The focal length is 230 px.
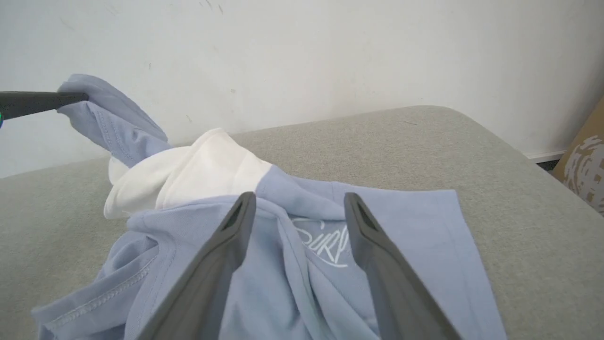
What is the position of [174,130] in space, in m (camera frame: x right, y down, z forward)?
(-0.313, -0.096, 0.577)

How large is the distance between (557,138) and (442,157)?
685 mm

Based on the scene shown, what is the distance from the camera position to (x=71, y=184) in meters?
0.37

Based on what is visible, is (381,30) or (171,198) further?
(381,30)

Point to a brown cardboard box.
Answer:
(584, 165)

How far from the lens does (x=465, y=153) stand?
12.32 inches

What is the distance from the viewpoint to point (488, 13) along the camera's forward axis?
0.46m

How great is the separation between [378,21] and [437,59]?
0.17m

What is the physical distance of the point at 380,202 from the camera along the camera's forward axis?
0.796ft

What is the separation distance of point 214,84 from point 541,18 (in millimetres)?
720

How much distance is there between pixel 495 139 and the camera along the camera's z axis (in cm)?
34.1

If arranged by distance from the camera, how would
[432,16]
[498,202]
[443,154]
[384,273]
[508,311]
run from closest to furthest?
[384,273], [508,311], [498,202], [443,154], [432,16]

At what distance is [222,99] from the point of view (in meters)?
0.54

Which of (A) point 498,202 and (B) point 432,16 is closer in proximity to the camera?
(A) point 498,202

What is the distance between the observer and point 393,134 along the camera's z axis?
14.45 inches

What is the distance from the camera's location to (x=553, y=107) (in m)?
0.60

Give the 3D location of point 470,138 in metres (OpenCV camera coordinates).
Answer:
(0.256, -0.046, 0.344)

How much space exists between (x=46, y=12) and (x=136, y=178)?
482 mm
